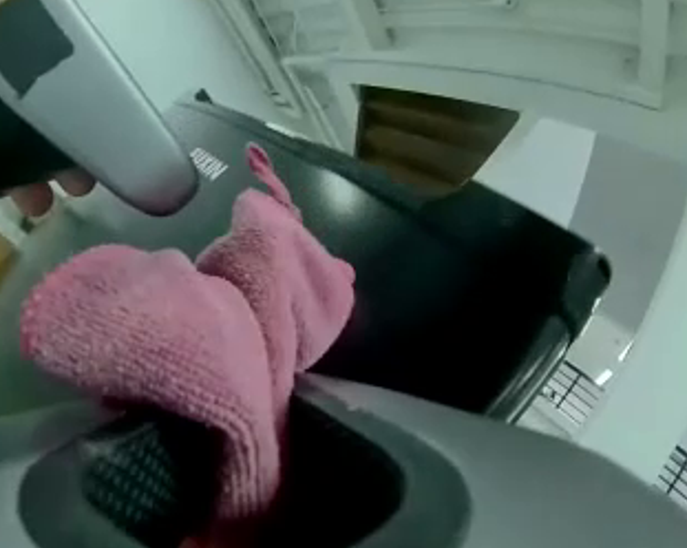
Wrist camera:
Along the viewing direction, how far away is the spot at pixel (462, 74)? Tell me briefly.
Estimated at 1.75 m.

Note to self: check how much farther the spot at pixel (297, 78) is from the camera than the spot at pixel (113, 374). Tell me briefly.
2.86 m behind.

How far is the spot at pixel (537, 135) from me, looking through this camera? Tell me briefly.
Roughly 1.71 m.

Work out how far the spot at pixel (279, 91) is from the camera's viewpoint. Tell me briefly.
Roughly 3.23 m.

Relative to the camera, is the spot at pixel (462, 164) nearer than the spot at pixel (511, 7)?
no

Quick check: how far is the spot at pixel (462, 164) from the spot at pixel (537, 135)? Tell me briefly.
Approximately 0.67 m.

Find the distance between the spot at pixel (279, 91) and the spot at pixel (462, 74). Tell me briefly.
I'd say 2.20 m.

